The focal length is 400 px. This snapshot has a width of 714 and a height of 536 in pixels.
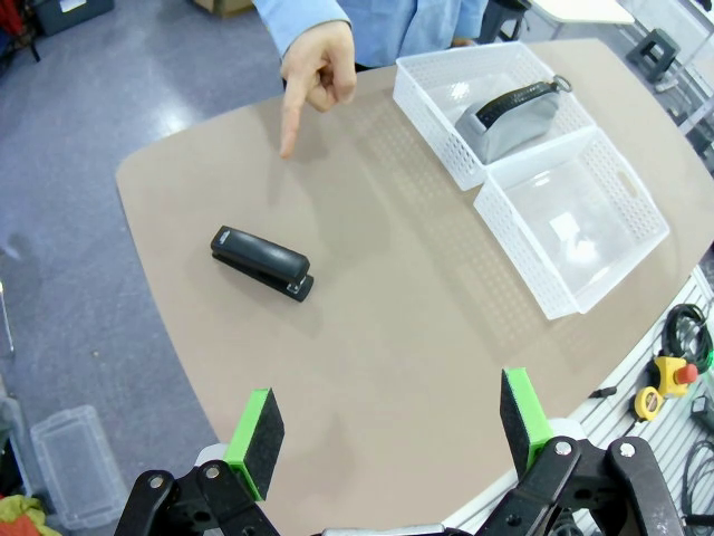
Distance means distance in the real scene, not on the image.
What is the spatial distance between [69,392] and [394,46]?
1.462 meters

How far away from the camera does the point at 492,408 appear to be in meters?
0.448

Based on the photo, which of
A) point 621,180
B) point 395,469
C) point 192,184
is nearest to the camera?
point 395,469

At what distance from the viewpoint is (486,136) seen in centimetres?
53.5

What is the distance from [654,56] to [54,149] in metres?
4.199

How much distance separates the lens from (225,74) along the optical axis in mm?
1737

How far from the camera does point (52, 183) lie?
1403 millimetres

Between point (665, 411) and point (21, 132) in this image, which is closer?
point (665, 411)

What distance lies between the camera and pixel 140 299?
131.9 centimetres

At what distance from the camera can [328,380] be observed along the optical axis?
42.9cm

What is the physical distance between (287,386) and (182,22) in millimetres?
2311

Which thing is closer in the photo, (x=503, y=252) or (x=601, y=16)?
(x=503, y=252)

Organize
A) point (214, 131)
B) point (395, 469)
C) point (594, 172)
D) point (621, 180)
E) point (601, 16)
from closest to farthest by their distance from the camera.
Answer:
point (395, 469) < point (214, 131) < point (621, 180) < point (594, 172) < point (601, 16)

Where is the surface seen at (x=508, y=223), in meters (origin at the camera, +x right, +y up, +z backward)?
(0.189, 0.064, -0.486)

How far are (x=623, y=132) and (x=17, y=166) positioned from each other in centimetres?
231.9

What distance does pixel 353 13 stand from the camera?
60.5 centimetres

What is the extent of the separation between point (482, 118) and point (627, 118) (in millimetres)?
503

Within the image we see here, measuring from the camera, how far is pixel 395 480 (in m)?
0.401

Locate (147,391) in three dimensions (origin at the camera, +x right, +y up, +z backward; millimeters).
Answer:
(-719, -397, -1213)

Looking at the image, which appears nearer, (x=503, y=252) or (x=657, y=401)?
(x=503, y=252)

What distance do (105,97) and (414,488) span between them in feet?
6.894

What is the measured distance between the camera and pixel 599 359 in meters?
0.497

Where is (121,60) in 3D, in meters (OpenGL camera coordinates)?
(-1.277, 1.148, -1.695)
